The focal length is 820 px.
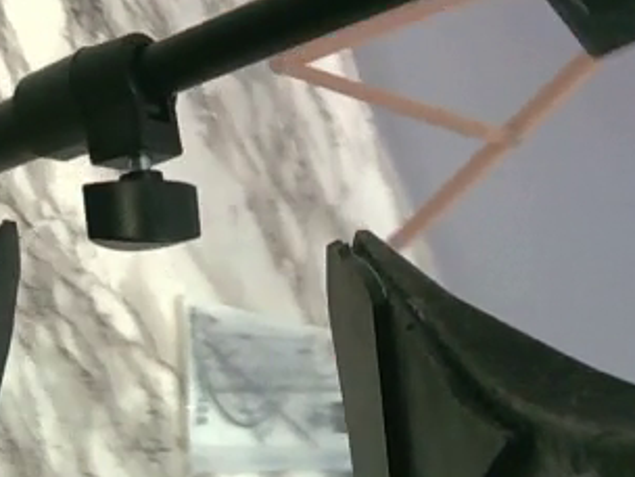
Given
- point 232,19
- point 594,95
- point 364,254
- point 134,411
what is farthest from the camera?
point 594,95

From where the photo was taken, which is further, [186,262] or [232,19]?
[186,262]

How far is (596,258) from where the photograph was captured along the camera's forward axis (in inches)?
27.42

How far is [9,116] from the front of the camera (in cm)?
17.7

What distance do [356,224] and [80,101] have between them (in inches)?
18.20

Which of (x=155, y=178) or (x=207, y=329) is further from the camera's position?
(x=207, y=329)

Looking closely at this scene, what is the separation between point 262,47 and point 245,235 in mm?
319

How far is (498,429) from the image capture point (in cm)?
7.4

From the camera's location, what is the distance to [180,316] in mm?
402

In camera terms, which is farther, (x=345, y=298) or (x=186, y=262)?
(x=186, y=262)

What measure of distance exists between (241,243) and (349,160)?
193 millimetres

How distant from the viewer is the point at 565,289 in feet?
2.347

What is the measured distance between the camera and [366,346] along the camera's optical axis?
0.125 metres

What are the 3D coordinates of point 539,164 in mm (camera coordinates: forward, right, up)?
(686, 177, 61)

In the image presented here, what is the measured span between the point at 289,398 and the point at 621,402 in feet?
1.311

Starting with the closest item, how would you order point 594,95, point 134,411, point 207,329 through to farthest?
point 134,411 < point 207,329 < point 594,95

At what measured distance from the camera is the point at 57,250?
33.6cm

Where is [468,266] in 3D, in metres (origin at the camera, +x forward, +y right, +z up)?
(0.739, 0.129, -0.023)

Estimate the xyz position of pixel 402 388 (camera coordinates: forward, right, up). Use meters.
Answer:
(0.106, 0.010, -0.018)

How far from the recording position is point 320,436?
0.489 meters

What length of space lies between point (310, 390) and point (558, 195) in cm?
30.6

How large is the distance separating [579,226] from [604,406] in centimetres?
64.5

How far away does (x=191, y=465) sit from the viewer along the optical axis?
38.4 centimetres
